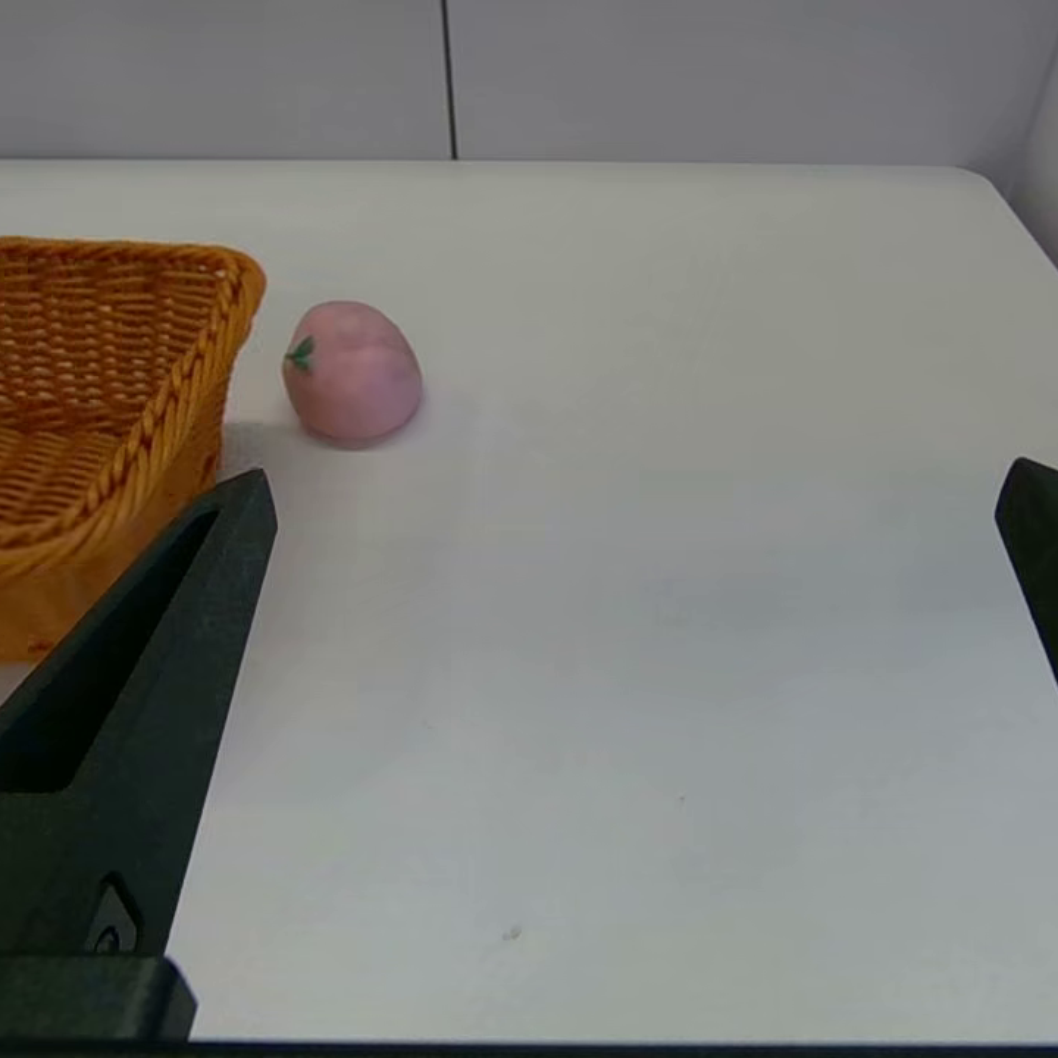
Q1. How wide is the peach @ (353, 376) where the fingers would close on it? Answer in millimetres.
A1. Close to 58 mm.

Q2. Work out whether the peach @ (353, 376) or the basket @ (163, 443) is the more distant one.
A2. The peach, by depth.

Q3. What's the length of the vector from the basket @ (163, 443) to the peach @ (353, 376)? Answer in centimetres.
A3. It comes to 10.4 cm.

